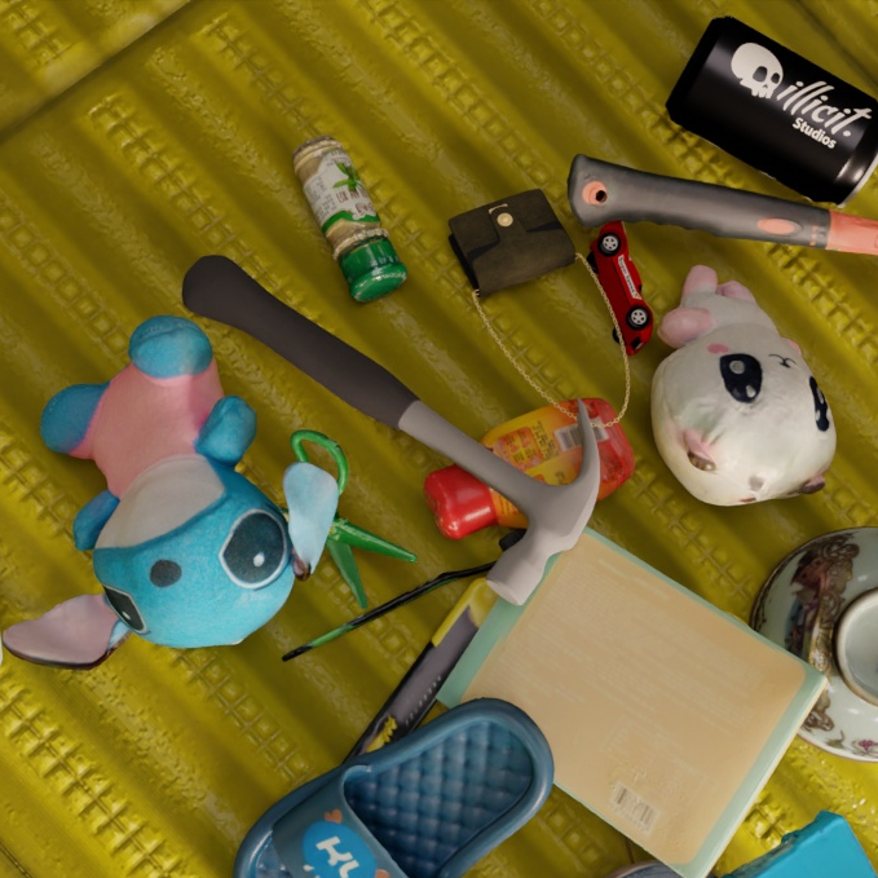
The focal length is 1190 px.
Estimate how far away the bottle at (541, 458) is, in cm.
77.6
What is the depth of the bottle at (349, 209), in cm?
79.3
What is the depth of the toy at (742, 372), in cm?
79.0
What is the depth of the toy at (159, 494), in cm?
71.4
